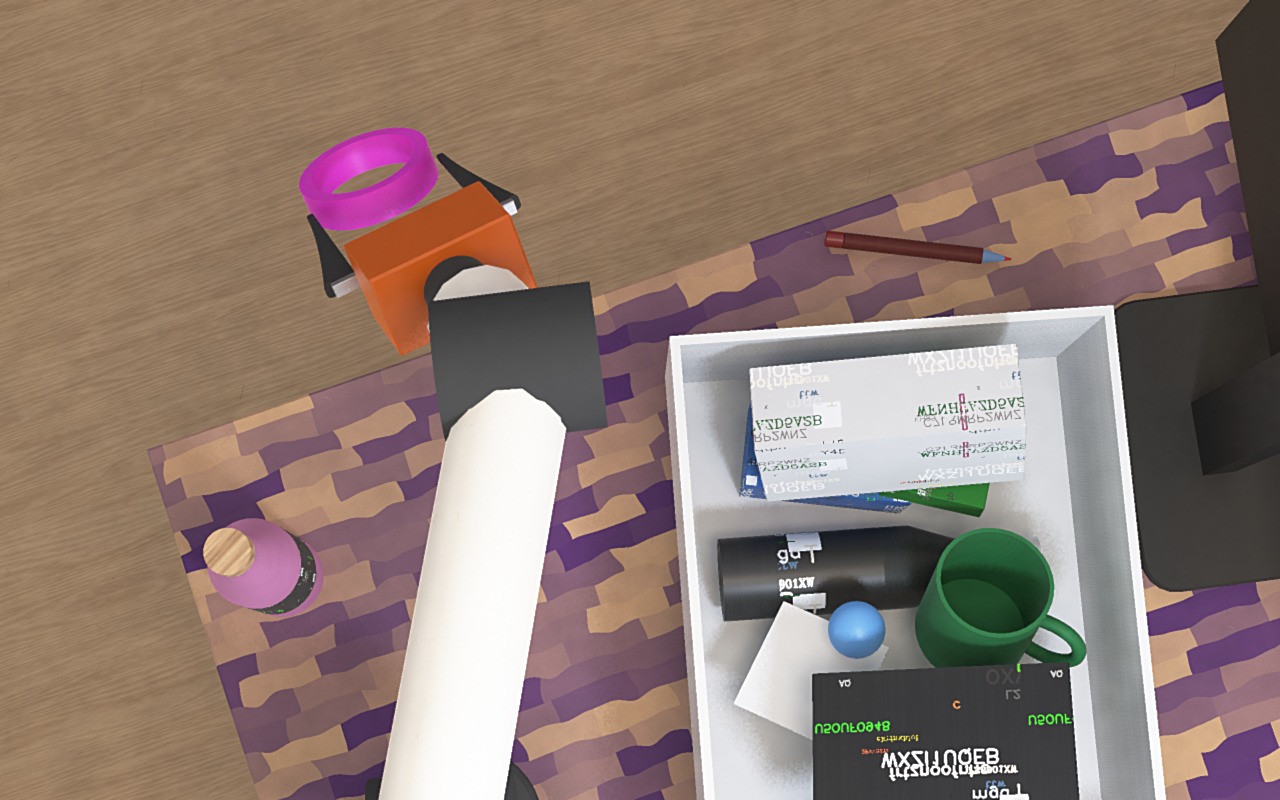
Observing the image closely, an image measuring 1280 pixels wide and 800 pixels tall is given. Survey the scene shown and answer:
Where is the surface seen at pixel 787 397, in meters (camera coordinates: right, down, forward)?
(0.098, -0.002, 1.449)

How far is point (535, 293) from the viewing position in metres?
1.249

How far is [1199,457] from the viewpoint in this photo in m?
1.622

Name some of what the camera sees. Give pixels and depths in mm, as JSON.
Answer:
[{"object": "bottle", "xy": [827, 570], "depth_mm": 1555}, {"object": "box", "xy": [889, 423], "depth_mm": 1431}]

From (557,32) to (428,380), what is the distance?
1041 mm

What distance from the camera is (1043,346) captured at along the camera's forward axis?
1.587 meters

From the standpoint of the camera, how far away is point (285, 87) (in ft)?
8.448

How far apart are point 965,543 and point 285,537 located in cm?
46.3

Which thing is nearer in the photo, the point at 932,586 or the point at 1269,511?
the point at 932,586

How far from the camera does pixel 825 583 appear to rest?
155.5 centimetres

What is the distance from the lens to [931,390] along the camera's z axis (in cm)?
143.7

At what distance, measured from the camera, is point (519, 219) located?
2.554 m

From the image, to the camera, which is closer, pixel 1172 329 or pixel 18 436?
pixel 1172 329

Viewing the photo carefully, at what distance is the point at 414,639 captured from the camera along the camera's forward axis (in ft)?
3.919

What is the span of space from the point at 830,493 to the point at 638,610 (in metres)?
0.190

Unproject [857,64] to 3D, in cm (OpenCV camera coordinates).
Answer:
(25.7, -39.6, 258.5)

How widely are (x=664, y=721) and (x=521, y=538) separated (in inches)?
17.08

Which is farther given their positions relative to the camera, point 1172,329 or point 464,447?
point 1172,329
